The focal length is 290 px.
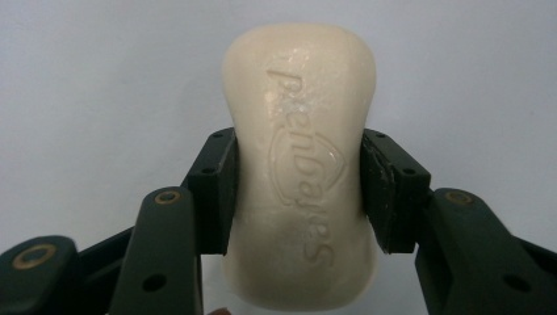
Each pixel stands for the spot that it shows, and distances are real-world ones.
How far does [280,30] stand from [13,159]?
0.137m

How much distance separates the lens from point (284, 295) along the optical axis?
81 millimetres

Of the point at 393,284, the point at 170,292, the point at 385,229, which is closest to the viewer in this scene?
the point at 170,292

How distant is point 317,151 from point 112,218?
10.3 centimetres

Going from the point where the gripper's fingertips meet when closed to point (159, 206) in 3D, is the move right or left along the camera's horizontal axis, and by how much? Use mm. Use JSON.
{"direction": "left", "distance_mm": 33}

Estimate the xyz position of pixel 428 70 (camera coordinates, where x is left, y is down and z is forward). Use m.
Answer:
(-0.067, -0.039, 0.126)

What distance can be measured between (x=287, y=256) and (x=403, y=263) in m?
0.072

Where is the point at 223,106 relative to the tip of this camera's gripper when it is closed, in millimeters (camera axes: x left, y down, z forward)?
(29, -18, 20)

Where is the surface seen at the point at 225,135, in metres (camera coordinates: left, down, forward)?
(0.018, -0.007, 0.095)

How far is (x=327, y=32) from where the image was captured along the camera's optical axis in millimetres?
78

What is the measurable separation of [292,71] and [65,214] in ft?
0.406

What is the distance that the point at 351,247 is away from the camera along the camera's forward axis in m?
0.082

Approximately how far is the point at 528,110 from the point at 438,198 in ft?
0.311

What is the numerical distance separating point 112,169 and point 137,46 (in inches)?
2.25

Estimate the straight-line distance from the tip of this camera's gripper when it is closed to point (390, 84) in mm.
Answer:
56

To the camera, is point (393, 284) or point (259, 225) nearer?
point (259, 225)

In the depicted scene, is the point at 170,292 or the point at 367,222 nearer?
the point at 170,292

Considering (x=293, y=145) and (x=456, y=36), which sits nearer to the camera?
(x=293, y=145)

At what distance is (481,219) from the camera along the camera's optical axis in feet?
0.206

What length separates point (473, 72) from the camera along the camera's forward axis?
126mm

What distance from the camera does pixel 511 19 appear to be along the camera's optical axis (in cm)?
12.6

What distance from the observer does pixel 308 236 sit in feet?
0.257

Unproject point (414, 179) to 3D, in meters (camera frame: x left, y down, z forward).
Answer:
(-0.034, 0.005, 0.070)

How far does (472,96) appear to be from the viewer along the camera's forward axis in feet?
0.411

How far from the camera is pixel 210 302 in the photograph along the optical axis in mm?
125

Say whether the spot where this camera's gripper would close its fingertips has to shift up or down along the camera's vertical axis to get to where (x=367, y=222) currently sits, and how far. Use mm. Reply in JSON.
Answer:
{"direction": "down", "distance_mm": 25}

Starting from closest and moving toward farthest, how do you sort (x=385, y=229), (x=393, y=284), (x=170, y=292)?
(x=170, y=292) < (x=385, y=229) < (x=393, y=284)
